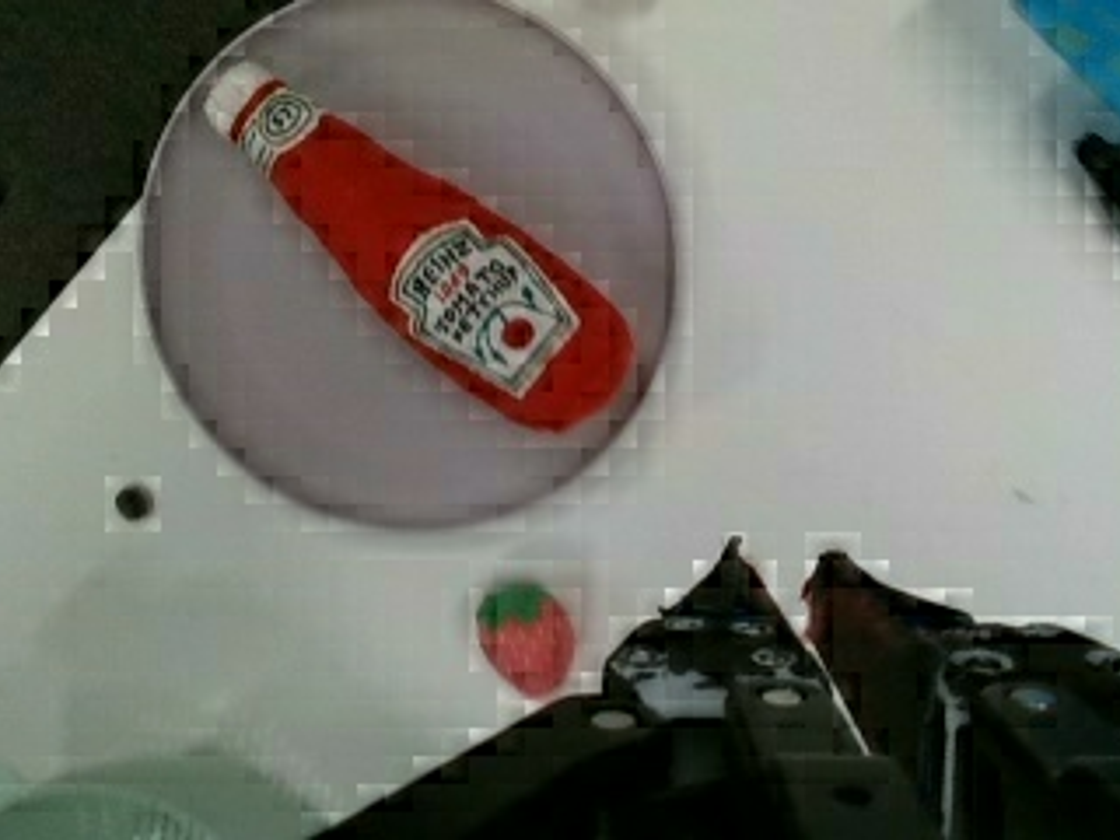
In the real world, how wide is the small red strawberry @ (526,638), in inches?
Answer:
1.9 in
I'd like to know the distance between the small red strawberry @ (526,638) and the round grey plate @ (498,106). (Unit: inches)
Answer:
9.3 in
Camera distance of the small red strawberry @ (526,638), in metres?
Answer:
0.487 m
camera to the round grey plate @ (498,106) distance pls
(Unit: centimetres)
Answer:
48.7 cm
